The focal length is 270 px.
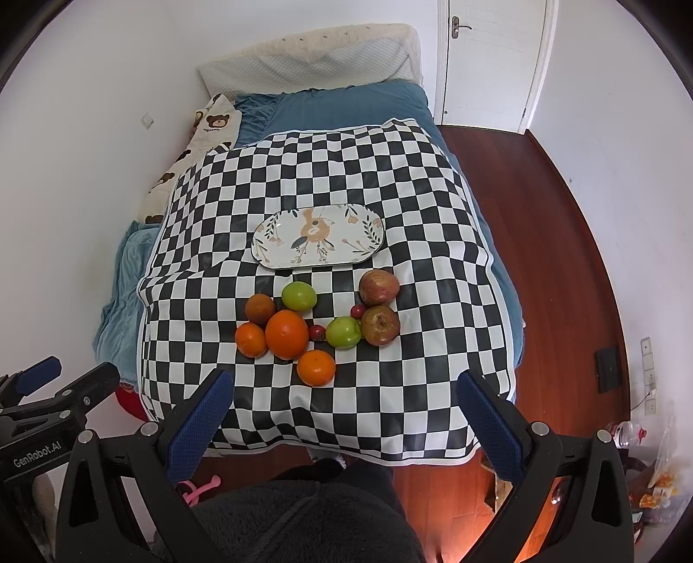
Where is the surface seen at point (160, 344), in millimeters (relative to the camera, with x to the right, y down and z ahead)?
(-393, 109, 468)

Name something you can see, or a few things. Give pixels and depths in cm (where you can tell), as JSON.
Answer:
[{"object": "oval floral plate", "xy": [318, 236], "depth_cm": 56.1}, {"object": "white door", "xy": [490, 61]}, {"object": "checkered cloth", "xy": [412, 217], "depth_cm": 53.4}]

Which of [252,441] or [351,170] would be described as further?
[351,170]

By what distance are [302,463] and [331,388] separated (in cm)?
89.7

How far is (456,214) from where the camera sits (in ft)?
1.711

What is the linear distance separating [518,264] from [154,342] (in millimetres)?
1646

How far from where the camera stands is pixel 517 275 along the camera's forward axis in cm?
126.0

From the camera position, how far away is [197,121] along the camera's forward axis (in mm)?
1313

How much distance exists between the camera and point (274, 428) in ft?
1.436

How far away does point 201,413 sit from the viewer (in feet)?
0.279

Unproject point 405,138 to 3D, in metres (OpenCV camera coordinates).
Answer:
(0.157, -0.400, 0.596)

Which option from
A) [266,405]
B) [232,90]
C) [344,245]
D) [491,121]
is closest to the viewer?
[266,405]

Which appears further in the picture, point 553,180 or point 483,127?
point 483,127

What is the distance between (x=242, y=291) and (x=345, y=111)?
1.340 m

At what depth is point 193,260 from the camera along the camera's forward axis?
0.546 m

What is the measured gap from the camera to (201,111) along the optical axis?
1.289 metres

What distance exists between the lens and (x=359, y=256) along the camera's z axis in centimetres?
51.7

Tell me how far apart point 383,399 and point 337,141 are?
2.038 feet
